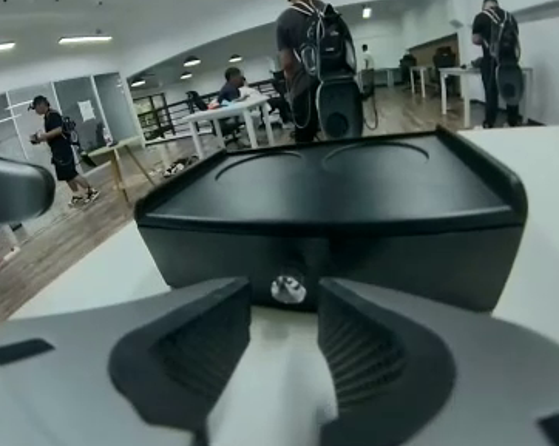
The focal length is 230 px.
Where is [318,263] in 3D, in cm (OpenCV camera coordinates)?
(2.0, 2.1, 12.3)

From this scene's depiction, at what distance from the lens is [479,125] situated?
2.10 meters

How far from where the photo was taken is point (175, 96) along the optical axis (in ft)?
15.09

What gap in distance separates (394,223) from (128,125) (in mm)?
6284

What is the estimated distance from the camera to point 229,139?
3.44 metres

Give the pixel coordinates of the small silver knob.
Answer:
(286, 289)

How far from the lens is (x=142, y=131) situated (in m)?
4.64

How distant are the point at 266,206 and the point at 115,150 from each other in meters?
2.73

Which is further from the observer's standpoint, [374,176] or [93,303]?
[93,303]

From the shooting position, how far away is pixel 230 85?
270.2 centimetres

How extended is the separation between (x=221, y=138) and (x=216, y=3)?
2955 mm

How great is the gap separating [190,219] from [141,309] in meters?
0.08

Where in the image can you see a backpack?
(325, 57)

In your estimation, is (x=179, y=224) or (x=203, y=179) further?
(x=203, y=179)

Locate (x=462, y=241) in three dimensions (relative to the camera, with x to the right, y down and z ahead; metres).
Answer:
(0.082, 0.012, 0.091)

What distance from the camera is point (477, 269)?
0.10m

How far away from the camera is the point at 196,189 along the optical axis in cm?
19.2

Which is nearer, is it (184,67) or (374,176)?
(374,176)

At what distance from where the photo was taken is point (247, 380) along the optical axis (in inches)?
4.97
